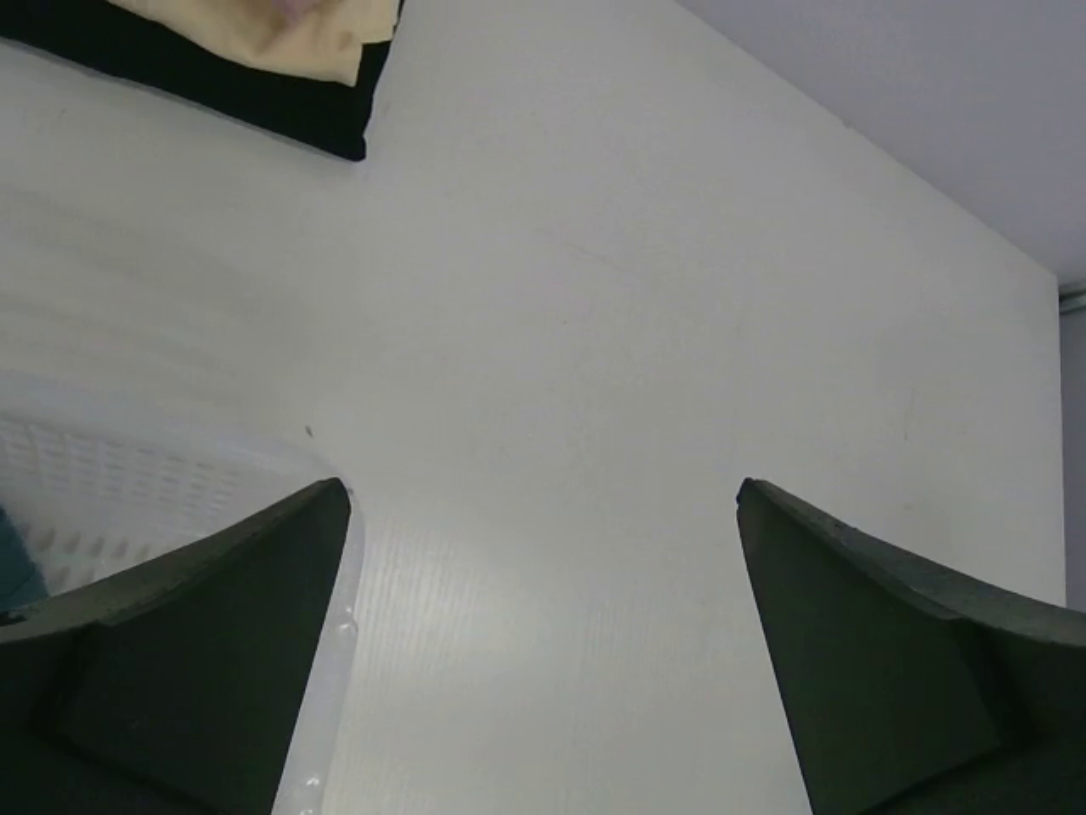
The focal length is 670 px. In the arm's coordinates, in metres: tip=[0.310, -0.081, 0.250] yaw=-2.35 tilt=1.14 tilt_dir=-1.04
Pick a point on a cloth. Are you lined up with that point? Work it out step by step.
Cloth: pixel (95, 34)
Where the gripper would land, going straight down: (330, 523)
Error right in the image ≈ -0.129 m
Error up in the image ≈ 0.236 m
Image right, in the arm's axes = (cos(yaw), sin(yaw)) = (cos(-2.35), sin(-2.35)) = (-0.703, -0.711)
Image up, in the arm's axes = (-sin(yaw), cos(yaw)) = (0.711, -0.703)
Move = error right · image right + error up · image up = -0.129 · (-0.703, -0.711) + 0.236 · (0.711, -0.703) = (0.258, -0.074) m
New position = tip + move = (0.310, -0.081) + (0.258, -0.074) = (0.568, -0.155) m
Distance to move = √(0.258² + (-0.074)²) = 0.268 m
Lined up (within 0.02 m)? 0.268 ≥ 0.02, so no
